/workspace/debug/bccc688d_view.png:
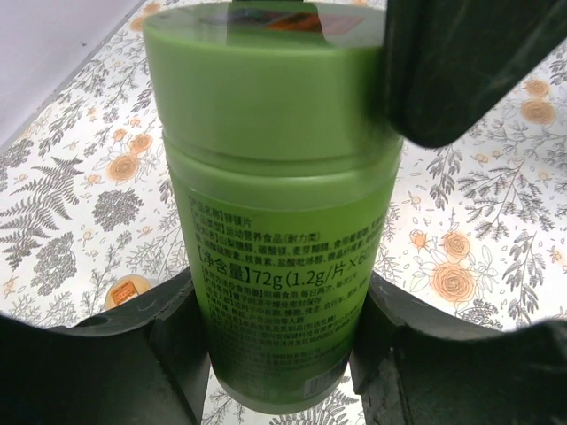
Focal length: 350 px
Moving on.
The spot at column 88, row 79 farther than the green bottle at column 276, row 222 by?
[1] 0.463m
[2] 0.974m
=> [1] 0.463m
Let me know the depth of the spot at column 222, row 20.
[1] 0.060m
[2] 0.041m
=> [1] 0.060m
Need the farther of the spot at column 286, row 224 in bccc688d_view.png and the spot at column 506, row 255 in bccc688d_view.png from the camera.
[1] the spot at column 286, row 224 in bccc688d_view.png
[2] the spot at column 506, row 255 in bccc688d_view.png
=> [2] the spot at column 506, row 255 in bccc688d_view.png
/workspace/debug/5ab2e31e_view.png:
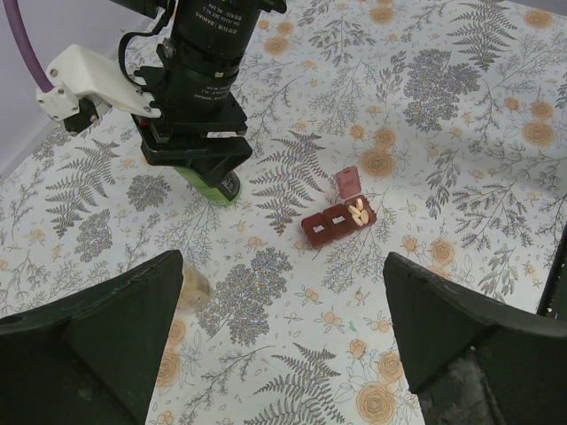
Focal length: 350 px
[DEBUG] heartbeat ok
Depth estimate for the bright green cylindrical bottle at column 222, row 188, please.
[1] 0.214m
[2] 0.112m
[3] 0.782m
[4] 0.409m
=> [4] 0.409m
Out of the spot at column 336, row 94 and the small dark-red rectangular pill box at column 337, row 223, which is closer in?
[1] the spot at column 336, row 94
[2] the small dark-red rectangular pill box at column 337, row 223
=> [2] the small dark-red rectangular pill box at column 337, row 223
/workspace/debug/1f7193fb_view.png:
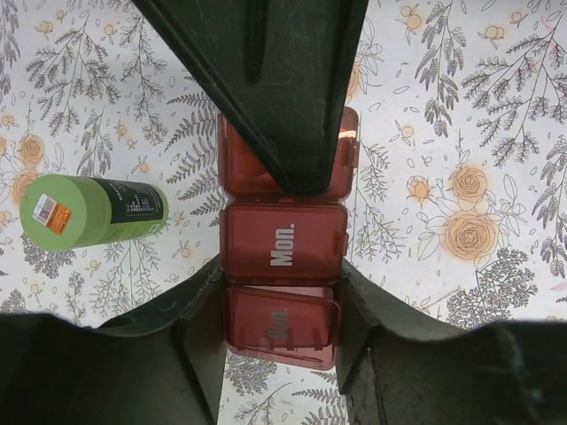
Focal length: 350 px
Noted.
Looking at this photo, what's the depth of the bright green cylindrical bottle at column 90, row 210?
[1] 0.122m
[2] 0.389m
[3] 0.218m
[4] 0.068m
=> [3] 0.218m
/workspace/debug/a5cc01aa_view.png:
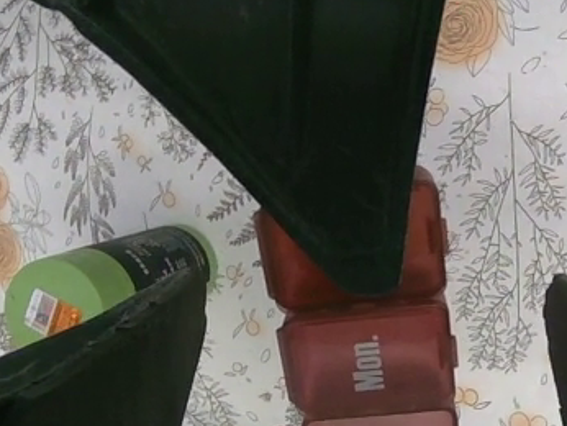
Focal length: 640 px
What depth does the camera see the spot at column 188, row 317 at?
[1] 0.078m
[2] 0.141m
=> [2] 0.141m
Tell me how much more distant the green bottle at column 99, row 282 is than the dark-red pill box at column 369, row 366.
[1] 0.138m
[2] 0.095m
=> [1] 0.138m
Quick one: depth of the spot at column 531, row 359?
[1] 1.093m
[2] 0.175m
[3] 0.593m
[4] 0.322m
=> [4] 0.322m
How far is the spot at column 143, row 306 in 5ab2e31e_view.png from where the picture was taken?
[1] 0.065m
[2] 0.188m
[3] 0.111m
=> [3] 0.111m
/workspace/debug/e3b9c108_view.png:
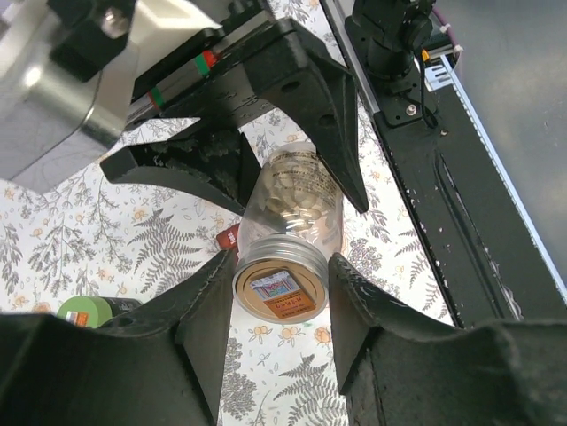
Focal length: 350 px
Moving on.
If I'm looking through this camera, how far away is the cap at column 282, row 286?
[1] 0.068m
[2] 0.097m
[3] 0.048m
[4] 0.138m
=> [4] 0.138m
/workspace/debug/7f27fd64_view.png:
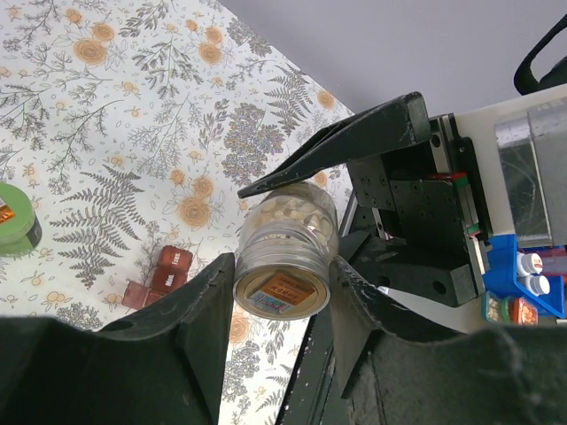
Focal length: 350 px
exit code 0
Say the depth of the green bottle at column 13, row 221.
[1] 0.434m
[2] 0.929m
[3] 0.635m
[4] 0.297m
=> [4] 0.297m
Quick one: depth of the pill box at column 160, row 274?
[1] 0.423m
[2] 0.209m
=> [1] 0.423m
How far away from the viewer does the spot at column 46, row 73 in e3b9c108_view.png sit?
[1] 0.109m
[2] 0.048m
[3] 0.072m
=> [3] 0.072m
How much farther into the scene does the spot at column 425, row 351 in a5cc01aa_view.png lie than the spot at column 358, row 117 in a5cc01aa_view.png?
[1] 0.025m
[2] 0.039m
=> [1] 0.025m
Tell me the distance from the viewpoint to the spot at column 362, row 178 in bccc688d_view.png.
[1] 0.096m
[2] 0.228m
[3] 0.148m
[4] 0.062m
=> [4] 0.062m
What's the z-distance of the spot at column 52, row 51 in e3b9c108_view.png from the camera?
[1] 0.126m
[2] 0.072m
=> [2] 0.072m
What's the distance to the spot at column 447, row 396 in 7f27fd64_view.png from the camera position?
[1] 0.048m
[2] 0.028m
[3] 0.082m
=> [1] 0.048m
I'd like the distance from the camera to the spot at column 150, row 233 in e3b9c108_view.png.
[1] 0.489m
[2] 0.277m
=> [1] 0.489m
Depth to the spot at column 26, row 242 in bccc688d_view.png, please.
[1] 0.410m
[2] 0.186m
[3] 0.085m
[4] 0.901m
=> [1] 0.410m
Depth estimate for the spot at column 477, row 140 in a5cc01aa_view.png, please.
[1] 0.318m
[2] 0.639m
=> [1] 0.318m
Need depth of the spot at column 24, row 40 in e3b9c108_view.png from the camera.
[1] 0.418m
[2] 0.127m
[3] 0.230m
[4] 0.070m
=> [4] 0.070m
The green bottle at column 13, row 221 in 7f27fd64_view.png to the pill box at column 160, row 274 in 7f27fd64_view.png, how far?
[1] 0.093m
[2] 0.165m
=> [2] 0.165m
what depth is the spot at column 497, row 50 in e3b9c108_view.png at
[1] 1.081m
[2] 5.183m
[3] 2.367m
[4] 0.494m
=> [4] 0.494m
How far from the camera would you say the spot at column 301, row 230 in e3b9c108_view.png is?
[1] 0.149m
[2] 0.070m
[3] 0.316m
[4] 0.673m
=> [1] 0.149m
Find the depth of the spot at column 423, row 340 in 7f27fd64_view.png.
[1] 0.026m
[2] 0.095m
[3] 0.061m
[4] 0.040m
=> [3] 0.061m
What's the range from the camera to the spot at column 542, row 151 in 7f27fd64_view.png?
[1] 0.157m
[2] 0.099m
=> [2] 0.099m
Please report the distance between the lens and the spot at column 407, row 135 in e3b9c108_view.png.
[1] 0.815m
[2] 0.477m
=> [2] 0.477m
